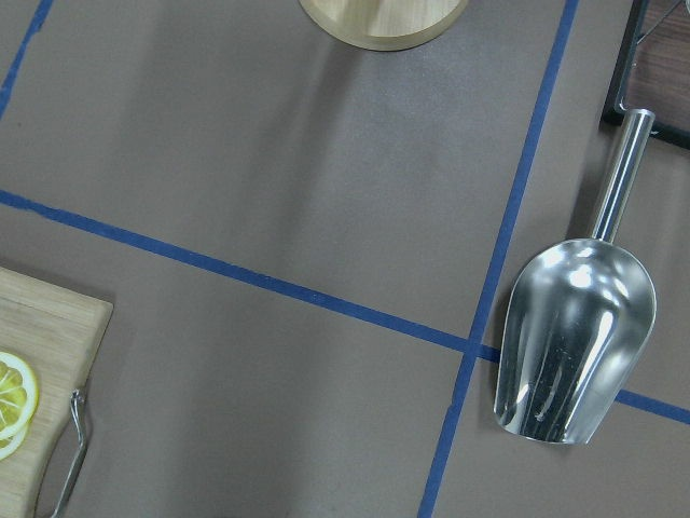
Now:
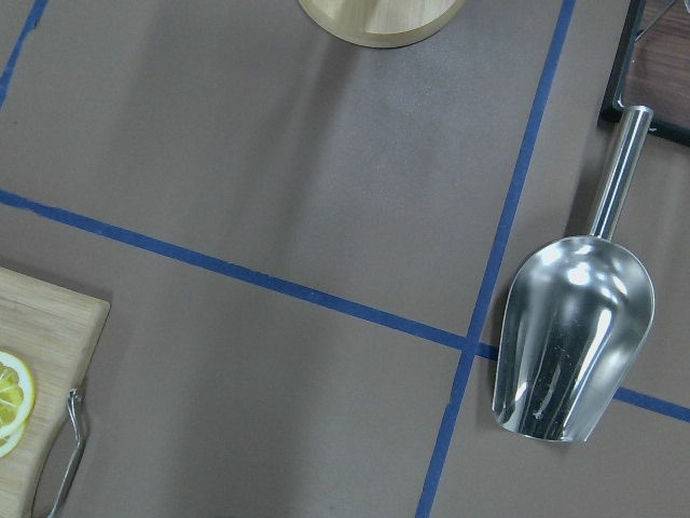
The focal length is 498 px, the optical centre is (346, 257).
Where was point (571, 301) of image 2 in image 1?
[573, 303]
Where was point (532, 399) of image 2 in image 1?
[533, 402]
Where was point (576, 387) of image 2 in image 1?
[577, 390]
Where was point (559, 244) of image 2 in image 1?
[560, 247]
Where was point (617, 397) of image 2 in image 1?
[618, 399]
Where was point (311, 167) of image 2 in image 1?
[313, 169]
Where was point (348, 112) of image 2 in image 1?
[351, 115]
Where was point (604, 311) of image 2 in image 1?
[605, 313]
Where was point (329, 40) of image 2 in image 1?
[331, 42]
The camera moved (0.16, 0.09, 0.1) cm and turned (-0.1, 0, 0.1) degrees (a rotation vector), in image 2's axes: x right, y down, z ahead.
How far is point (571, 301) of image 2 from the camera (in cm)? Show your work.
In image 1: (573, 303)
Lens distortion: small
With the camera's turn undone = (573, 303) rotated by (0.1, 0, -0.1) degrees = (573, 302)
Parallax in x = 573 − 571 = 2 px, too small to triangulate
Depth by eye ≈ 33.2 cm
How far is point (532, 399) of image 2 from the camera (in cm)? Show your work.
In image 1: (533, 402)
Lens distortion: small
With the camera's turn undone = (533, 402) rotated by (0.1, 0, -0.1) degrees = (533, 401)
Parallax in y = 401 − 399 = 2 px, too small to triangulate
Depth by eye ≈ 33.9 cm
